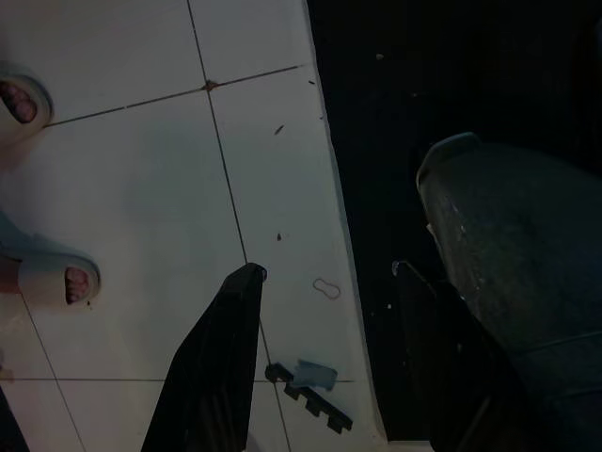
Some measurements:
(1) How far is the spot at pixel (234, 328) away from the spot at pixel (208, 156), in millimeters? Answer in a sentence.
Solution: The 3D distance between the spot at pixel (234, 328) and the spot at pixel (208, 156) comes to 590 millimetres.
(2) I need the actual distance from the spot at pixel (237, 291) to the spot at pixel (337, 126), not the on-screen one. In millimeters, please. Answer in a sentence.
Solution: Going straight from the spot at pixel (237, 291) to the spot at pixel (337, 126) covers 532 millimetres.
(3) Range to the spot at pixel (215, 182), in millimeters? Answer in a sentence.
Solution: From where the picture was taken, the spot at pixel (215, 182) is about 650 millimetres away.
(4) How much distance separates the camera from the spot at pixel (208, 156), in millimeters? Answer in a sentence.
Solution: The spot at pixel (208, 156) is at a depth of 639 millimetres.
